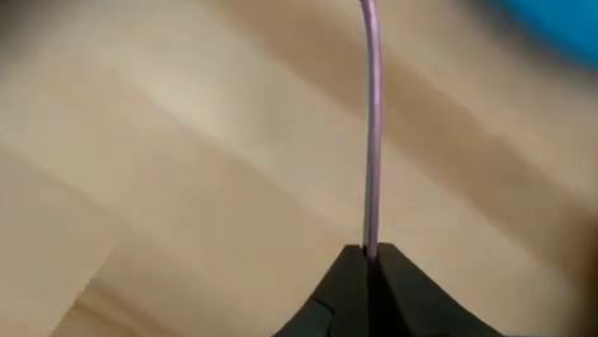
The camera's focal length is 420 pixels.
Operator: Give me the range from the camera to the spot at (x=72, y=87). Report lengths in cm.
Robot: Looks like 15.8cm.
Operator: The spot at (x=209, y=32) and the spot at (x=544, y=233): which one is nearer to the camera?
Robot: The spot at (x=209, y=32), I think.
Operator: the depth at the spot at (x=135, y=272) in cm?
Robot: Around 15.2cm.
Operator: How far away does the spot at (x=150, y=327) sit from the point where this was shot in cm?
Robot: The spot at (x=150, y=327) sits about 15.0cm away.
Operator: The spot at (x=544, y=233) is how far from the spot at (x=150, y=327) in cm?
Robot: Looks like 19.6cm.
